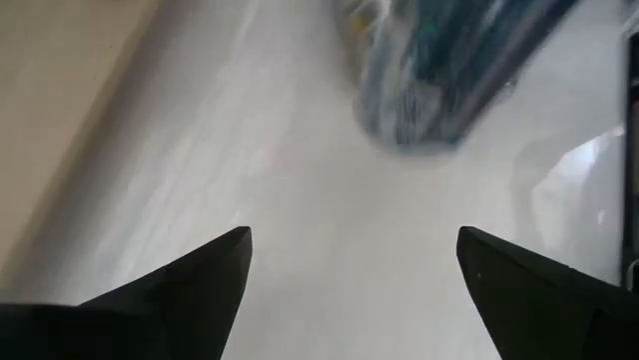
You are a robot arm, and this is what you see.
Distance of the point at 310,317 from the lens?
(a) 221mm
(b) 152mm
(a)
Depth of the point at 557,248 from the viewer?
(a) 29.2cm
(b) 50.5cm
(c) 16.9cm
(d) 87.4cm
(a)
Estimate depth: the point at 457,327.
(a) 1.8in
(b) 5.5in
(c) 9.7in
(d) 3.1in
(c)
